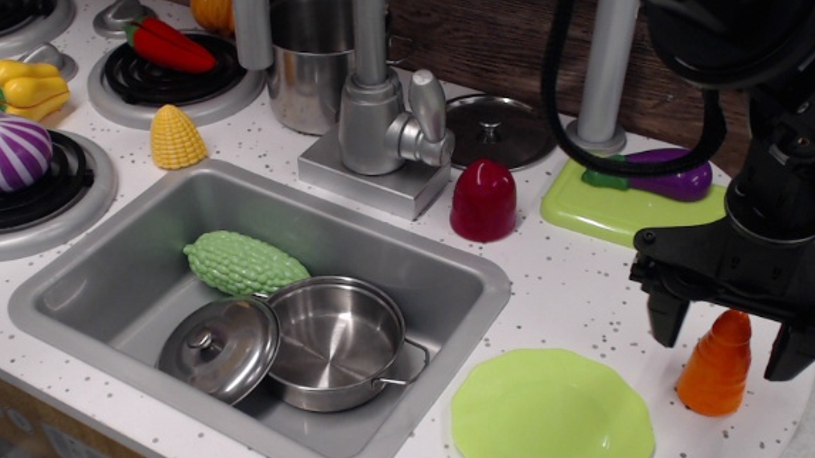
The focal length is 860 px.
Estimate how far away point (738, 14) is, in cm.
21.0
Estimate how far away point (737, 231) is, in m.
0.346
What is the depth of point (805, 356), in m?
0.386
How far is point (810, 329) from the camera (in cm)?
37.2
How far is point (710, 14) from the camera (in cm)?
20.3
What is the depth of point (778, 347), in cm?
41.5
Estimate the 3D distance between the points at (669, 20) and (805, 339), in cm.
20.1
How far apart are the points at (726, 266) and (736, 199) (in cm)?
3.7
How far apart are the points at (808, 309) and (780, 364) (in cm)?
3.3
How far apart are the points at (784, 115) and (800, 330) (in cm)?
15.0
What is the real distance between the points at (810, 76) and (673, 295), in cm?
15.1
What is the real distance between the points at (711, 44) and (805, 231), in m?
0.133
